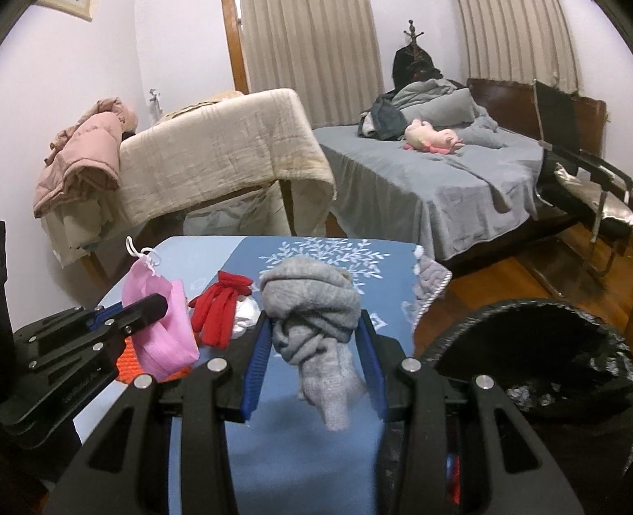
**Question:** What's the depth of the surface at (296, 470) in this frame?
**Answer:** 162 millimetres

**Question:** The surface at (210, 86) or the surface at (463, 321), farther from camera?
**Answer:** The surface at (210, 86)

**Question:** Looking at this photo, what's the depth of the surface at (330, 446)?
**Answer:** 180 millimetres

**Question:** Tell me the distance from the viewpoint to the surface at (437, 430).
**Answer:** 47 millimetres

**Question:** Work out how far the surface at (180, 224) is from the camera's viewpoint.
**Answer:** 1935 millimetres

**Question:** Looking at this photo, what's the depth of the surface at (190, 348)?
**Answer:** 149 millimetres

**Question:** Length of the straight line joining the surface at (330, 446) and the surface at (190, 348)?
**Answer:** 148 millimetres

